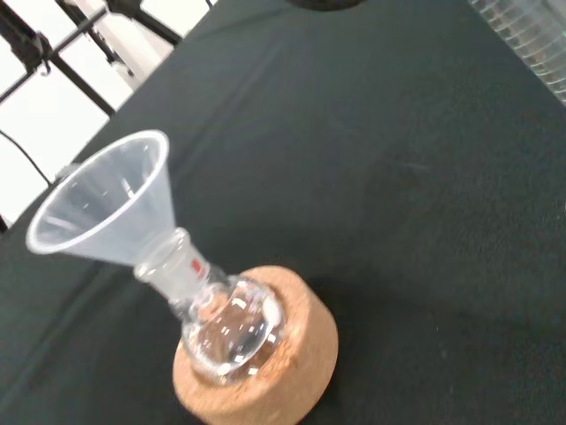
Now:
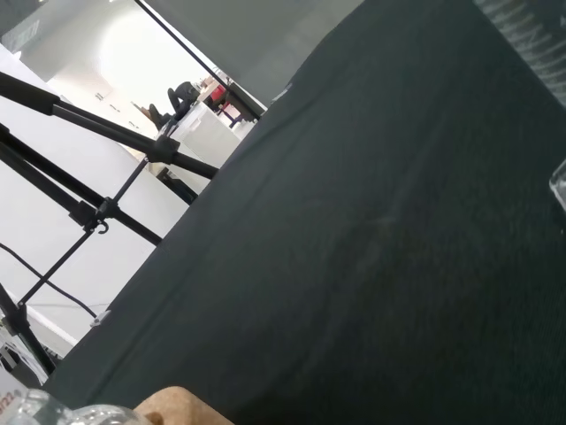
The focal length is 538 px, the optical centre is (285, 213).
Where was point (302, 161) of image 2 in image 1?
[309, 75]
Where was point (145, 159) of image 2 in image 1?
[106, 8]
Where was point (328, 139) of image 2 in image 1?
[337, 61]
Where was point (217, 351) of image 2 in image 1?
[260, 234]
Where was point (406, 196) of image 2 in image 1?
[434, 150]
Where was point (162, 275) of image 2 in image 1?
hidden
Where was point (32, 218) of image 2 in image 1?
out of view
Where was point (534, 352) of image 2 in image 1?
[540, 283]
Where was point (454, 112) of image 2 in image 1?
[473, 87]
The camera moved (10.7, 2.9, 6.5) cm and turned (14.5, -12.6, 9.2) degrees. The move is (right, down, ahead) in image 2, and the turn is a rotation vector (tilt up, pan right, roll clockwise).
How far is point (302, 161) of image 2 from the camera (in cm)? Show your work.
Match in image 1: (309, 75)
Lens distortion: small
Without the rotation = (309, 75) rotated by (-14.5, 12.6, -9.2) degrees = (416, 200)
Parallax in x = 416 − 302 = 114 px
Pixels from centre = 416 − 285 = 131 px
Depth = (focal length × move right − pixels from centre × move ahead) / parallax = (538 × 10.7 − 131 × 6.5) / 114 = (5756.6 − 851.5) / 114 = 4905.1 / 114 = 43.0 cm
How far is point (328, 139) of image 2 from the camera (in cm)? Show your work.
Match in image 1: (337, 61)
Lens distortion: small
Without the rotation = (337, 61) rotated by (-14.5, 12.6, -9.2) degrees = (442, 182)
Parallax in x = 442 − 328 = 114 px
Pixels from centre = 442 − 285 = 157 px
Depth = (focal length × move right − pixels from centre × move ahead) / parallax = (538 × 10.7 − 157 × 6.5) / 114 = (5756.6 − 1020.5) / 114 = 4736.1 / 114 = 41.5 cm
